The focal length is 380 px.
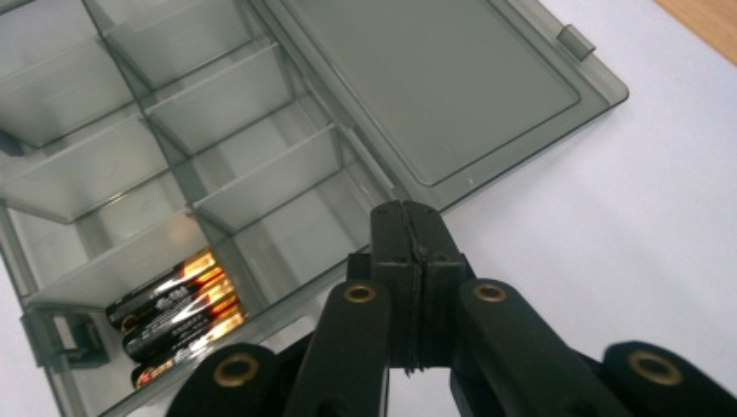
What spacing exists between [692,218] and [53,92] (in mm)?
307

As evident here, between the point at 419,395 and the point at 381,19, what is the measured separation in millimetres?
199

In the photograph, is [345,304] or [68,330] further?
[68,330]

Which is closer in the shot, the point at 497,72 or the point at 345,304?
the point at 345,304

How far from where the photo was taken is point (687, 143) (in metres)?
0.19

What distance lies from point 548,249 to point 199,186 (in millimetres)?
168

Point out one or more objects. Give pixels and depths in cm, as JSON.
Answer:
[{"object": "lid", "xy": [435, 86], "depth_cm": 20.5}]

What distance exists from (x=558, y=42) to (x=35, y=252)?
0.960 feet

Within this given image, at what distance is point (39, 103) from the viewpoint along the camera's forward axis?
175 mm

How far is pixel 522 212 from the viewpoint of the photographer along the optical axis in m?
0.18

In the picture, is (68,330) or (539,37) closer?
(68,330)

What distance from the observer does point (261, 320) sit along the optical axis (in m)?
0.11

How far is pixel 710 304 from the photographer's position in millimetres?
167

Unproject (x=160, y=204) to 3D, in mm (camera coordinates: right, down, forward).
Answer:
(-101, -2, 184)

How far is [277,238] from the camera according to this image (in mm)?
178

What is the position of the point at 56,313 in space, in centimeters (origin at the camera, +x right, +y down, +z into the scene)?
(-11.6, 3.9, 14.0)

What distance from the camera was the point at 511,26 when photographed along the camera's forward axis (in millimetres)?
217

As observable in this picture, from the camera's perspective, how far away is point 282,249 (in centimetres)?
17.6
